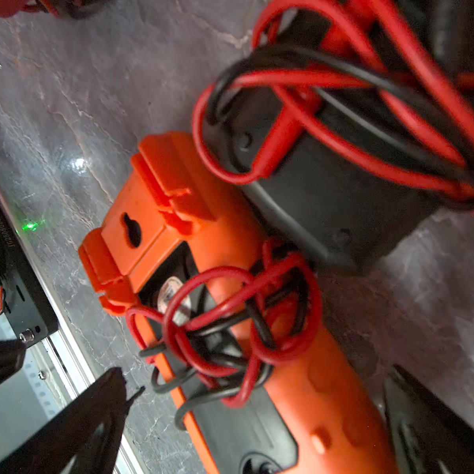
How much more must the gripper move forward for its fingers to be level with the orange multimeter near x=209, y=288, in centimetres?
About 1.9 centimetres.

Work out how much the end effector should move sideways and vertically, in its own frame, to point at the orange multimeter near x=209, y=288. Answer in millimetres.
Left by 16 millimetres; up by 25 millimetres.

